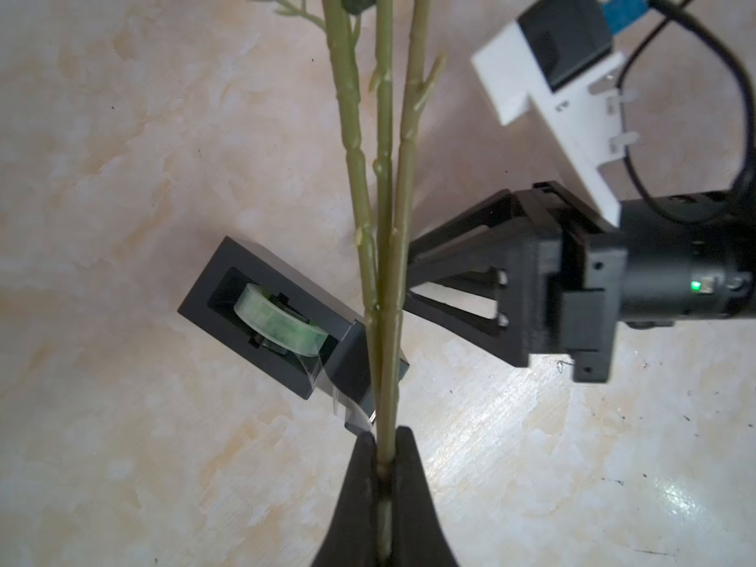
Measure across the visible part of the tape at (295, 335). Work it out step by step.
Physical size ≈ 4.5 cm
Edge pixels: (239, 297), (319, 350)
Apparent size = √((319 − 239)² + (350 − 297)²) = 96 px
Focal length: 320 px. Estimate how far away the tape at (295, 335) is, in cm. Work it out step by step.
Distance from the camera = focal length × physical size ÷ apparent size = 320 × 4.5 ÷ 96 = 15.0 cm
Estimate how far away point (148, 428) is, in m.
0.207
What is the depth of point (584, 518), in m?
0.226
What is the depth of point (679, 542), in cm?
23.1
